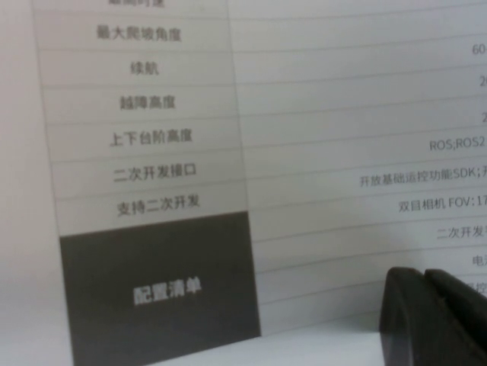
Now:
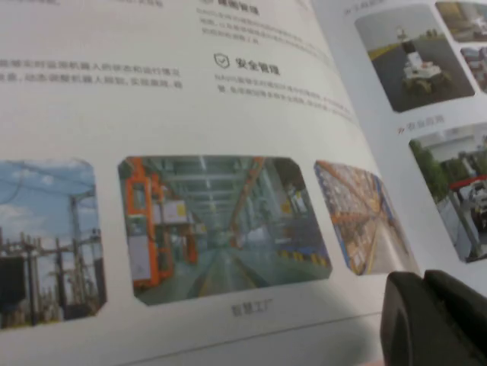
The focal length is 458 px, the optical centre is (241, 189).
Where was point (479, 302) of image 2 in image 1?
on the gripper
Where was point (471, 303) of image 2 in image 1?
on the gripper
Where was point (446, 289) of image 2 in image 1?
on the gripper
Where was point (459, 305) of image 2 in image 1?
on the gripper
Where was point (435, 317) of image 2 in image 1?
on the gripper
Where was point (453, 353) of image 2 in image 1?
on the gripper
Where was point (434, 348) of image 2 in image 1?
on the gripper
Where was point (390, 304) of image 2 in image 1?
on the gripper
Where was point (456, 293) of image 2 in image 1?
on the gripper
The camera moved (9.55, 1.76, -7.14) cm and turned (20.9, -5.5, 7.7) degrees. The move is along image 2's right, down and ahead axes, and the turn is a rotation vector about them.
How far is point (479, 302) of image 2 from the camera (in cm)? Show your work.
Same point in image 1: it moves with the camera, so can't triangulate
Depth ~ 9.3 cm
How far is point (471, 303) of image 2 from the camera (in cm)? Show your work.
Same point in image 1: it moves with the camera, so can't triangulate
Depth ~ 9.2 cm
